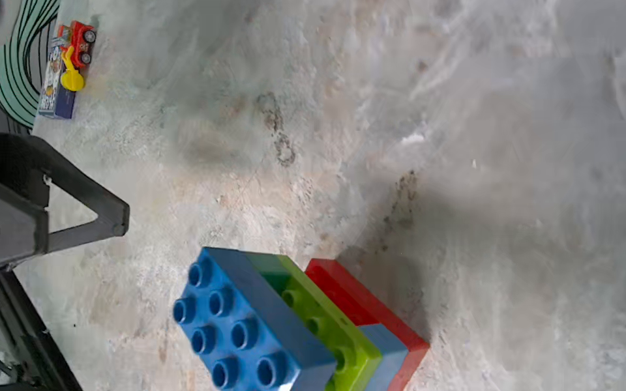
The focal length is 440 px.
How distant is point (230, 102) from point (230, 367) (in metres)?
0.179

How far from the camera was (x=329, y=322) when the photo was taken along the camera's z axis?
0.164 m

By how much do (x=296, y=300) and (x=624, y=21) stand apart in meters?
0.142

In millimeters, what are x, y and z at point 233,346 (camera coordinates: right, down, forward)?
(-27, 46, 141)

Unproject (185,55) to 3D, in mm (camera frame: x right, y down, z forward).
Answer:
(-95, -96, 322)

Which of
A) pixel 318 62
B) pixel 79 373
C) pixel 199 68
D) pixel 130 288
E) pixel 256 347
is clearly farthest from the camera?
pixel 79 373

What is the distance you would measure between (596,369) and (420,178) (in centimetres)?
8.7

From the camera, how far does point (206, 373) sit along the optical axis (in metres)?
0.269

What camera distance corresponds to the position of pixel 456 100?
190 millimetres

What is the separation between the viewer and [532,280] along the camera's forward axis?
0.165 m

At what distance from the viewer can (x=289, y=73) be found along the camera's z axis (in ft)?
0.825

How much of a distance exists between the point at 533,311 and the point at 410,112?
0.089 meters

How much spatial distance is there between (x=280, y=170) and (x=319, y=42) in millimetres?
67

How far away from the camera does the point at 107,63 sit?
416mm

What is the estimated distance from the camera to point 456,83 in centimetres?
19.1

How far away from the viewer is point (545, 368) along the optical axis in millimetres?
159

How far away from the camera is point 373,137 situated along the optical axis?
0.213 metres

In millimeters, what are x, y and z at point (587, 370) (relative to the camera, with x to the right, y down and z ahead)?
(89, 54, 152)

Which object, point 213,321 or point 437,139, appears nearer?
point 213,321

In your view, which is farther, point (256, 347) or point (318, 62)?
point (318, 62)

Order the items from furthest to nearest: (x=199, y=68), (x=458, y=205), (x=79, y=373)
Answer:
(x=79, y=373), (x=199, y=68), (x=458, y=205)

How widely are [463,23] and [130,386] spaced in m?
0.315

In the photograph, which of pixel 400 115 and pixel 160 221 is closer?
pixel 400 115
